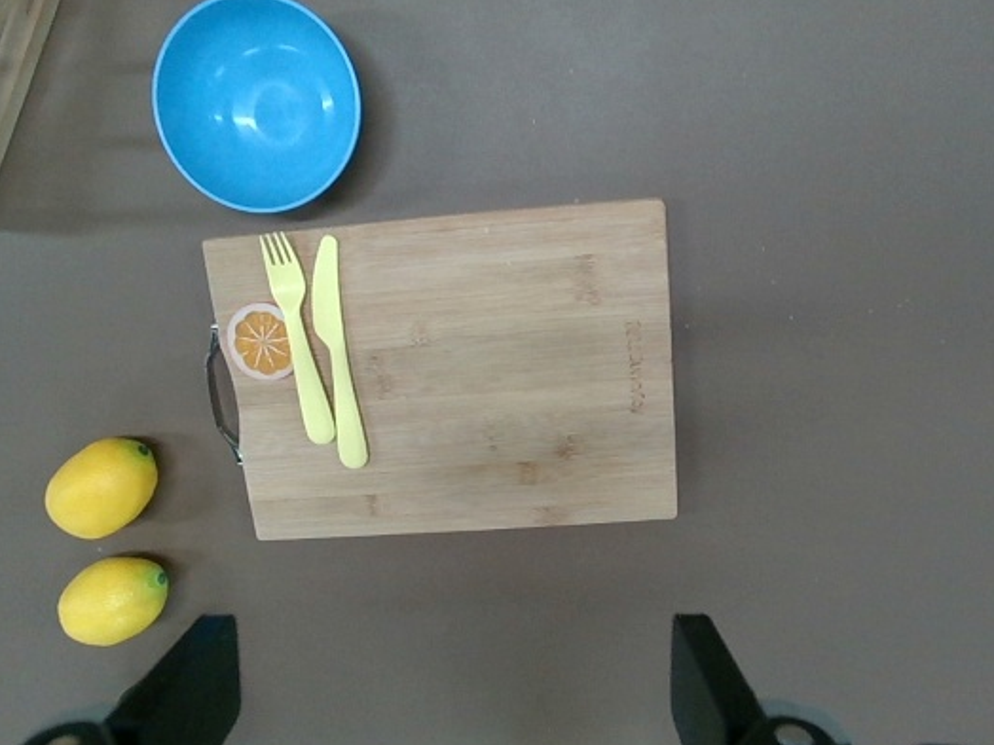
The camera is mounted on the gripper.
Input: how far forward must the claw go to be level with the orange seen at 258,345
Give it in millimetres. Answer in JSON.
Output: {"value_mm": 381}
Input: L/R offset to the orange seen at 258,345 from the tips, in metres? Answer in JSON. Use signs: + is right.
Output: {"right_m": -0.171}
